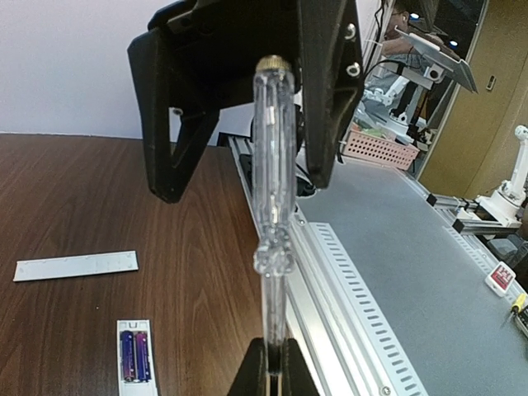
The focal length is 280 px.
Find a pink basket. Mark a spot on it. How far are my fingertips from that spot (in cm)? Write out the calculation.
Where the fingertips would meet: pixel (274, 350), depth ≈ 9.3 cm
Pink basket: pixel (361, 146), depth ≈ 76.2 cm
Ahead = object depth − fingertip depth = 76.2 − 9.3 = 66.9 cm
Right of the fingertips ≈ 26.1 cm
Down from the fingertips ≈ -22.6 cm
Straight-line distance = √(ahead² + right² + down²) = √(66.9² + 26.1² + (-22.6)²) = 75.3 cm
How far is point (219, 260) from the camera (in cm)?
33.0
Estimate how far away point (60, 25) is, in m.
0.40
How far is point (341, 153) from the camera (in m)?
0.77
